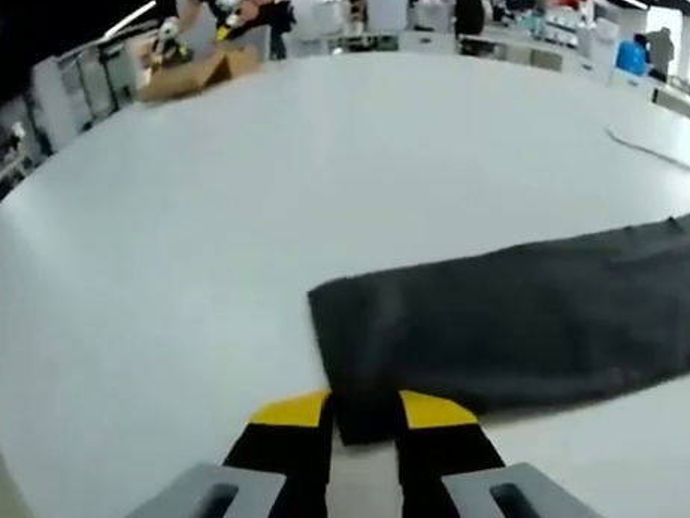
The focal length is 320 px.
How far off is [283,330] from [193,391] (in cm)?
5.8

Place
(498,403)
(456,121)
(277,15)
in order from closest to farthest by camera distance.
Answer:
(498,403), (456,121), (277,15)

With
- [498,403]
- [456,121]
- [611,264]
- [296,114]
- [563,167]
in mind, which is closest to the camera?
[498,403]

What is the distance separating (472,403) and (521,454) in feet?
0.108

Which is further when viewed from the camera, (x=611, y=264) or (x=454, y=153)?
(x=454, y=153)

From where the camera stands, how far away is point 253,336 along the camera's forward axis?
0.159m

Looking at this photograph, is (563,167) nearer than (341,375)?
No

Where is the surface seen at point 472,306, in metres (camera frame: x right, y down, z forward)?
(0.064, 0.024, 0.149)

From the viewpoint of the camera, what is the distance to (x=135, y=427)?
121 millimetres

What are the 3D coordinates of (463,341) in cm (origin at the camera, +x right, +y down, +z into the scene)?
(5.5, 3.8, 13.6)

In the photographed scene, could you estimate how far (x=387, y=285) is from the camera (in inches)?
6.65

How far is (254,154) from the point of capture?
0.334 meters

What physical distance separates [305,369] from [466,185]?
19.0 centimetres

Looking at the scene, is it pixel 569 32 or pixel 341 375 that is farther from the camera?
pixel 569 32

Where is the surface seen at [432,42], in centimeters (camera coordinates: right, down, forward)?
(57.7, -148.3, 174.2)

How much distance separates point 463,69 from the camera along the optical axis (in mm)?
625

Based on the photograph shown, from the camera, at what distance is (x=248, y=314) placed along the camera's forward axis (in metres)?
0.171

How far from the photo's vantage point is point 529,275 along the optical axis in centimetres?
15.5

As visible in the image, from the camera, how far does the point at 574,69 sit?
1475 millimetres

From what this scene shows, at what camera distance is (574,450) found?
0.297 feet

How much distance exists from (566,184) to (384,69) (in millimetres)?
567

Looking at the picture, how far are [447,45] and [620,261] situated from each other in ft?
7.221

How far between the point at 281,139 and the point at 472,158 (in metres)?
0.218
